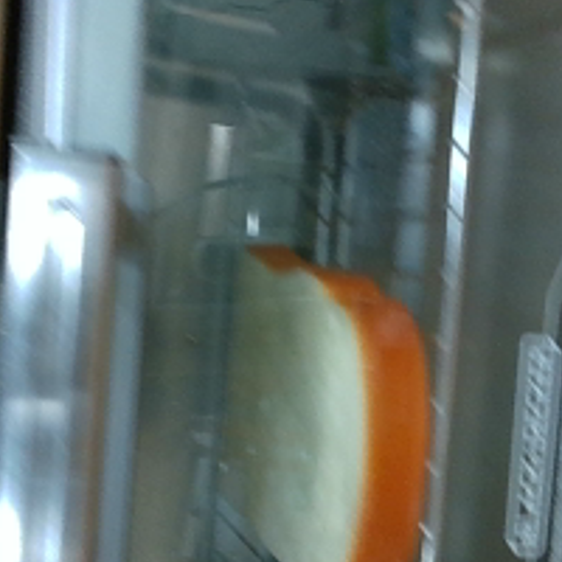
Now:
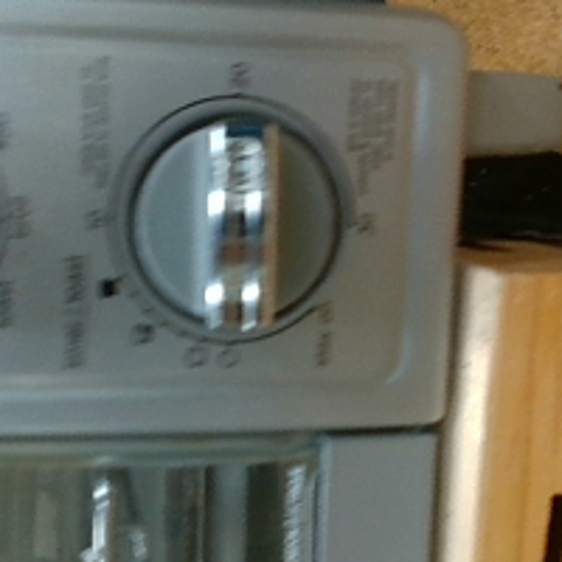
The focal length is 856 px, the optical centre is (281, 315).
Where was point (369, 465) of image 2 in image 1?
out of view
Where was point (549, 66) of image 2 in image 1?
out of view
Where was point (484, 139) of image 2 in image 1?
out of view
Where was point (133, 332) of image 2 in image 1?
out of view
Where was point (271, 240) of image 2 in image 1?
out of view
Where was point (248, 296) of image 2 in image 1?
out of view
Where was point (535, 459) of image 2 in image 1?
out of view
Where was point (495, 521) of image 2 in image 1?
out of view
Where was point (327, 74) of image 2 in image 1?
out of view
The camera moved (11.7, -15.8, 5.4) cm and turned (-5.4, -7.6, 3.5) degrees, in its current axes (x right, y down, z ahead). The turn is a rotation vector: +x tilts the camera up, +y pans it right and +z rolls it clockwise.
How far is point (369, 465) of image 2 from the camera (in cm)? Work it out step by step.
In image 1: out of view, so can't triangulate
Depth ≈ 17.0 cm
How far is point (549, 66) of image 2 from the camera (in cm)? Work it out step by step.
In image 1: out of view, so can't triangulate
Depth ≈ 26.4 cm
